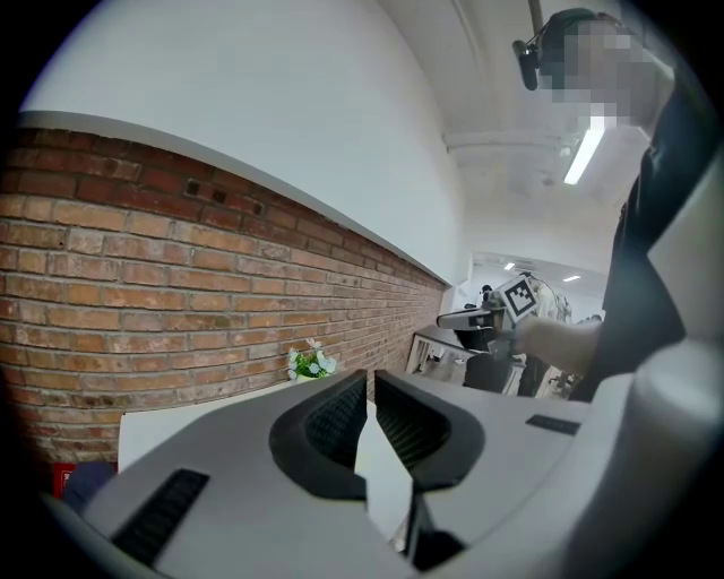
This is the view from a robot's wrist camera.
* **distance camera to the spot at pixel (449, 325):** 316 mm
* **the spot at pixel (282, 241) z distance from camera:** 537 mm
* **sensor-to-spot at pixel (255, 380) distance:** 519 mm
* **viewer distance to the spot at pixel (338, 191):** 506 mm
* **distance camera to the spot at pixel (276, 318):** 568 mm
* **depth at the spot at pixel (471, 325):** 293 mm
